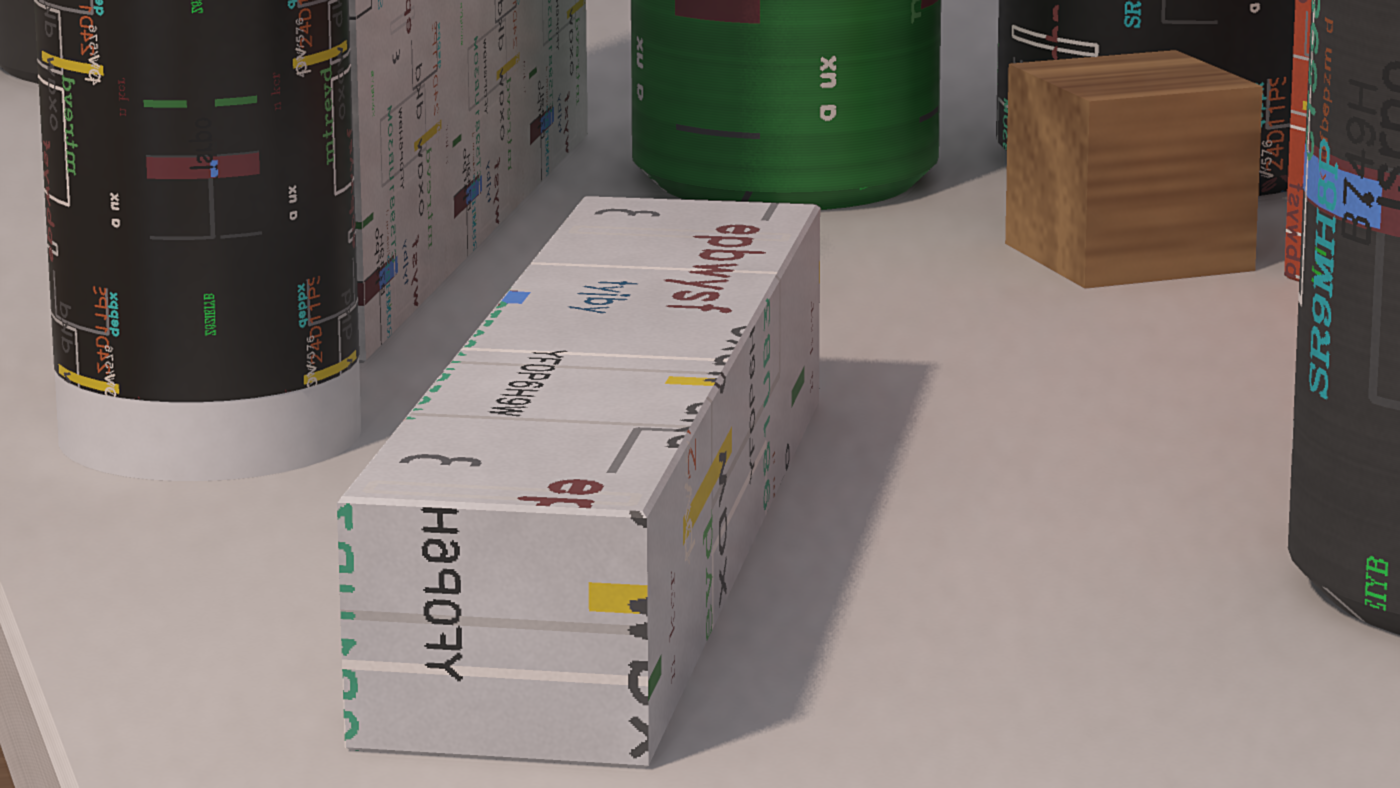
Which is nearer to the camera, would you say: the point at 859,763 or the cube located at 1133,168? -> The point at 859,763 sits closer.
is the point at 1291,347 more distant from the lens than the box located at 581,487
True or false? -> true
For this image, determine the depth of the point at 783,256. -> About 69.6 cm from the camera.
What's the distance from my viewpoint to the point at 85,66? -> Estimated at 68.4 cm.
